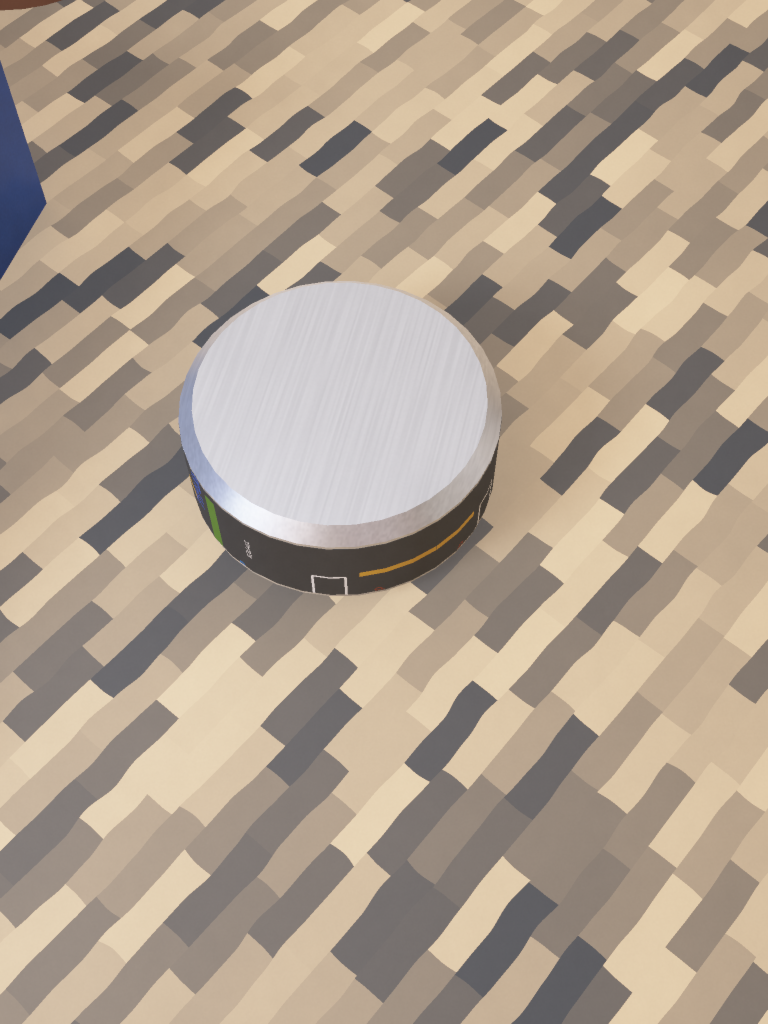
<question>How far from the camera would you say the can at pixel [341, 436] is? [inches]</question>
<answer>12.8</answer>
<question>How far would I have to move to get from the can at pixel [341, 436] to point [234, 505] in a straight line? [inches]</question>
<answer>1.3</answer>
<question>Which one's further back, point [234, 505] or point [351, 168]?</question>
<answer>point [351, 168]</answer>
